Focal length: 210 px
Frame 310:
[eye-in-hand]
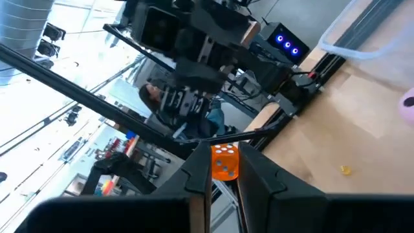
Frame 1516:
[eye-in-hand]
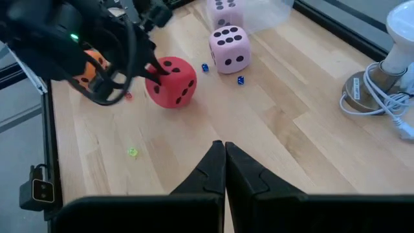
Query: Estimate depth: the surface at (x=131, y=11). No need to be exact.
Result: 2 feet
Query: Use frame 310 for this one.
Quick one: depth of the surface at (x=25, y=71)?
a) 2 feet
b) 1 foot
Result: a
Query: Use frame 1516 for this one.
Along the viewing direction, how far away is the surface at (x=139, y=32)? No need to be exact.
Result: 1 foot
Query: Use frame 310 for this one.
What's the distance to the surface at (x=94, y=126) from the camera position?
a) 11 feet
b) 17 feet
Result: b
